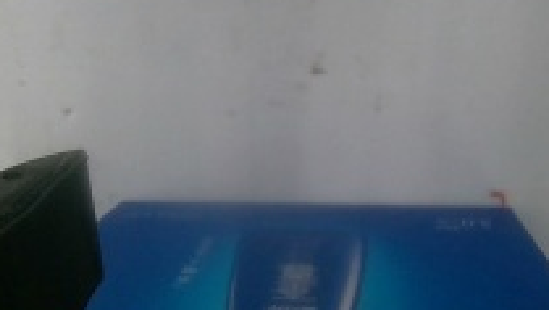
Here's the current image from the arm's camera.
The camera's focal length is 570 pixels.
Need the closer of pixel x=179, y=30 and pixel x=439, y=306 to the camera.

The closer one is pixel x=439, y=306.

How far off is the box at x=353, y=290 from whoever took this picture? (Unit: centimeters)

Somewhere near 24.8 centimeters.

Range to pixel x=513, y=303? (Unit: centimeters)

About 23.3 centimeters.

How far back from the lens is pixel x=303, y=298? (Unit: centimeters)

It's roughly 24.3 centimeters from the lens.

How far away from the viewer does pixel x=232, y=193 sit? (Unit: centimeters)

I'd estimate 36.0 centimeters.

What's the z-distance of pixel x=447, y=151 from the camera? (Unit: centimeters)

Somewhere near 33.7 centimeters.

Report the point-to-point distance between pixel x=439, y=306 and the box at x=353, y=290. (Unit: centimeters)

Around 3.8 centimeters, point to point.

Where along the depth axis is pixel x=203, y=90, counting from the camera? (Unit: centimeters)

That's 34.3 centimeters.

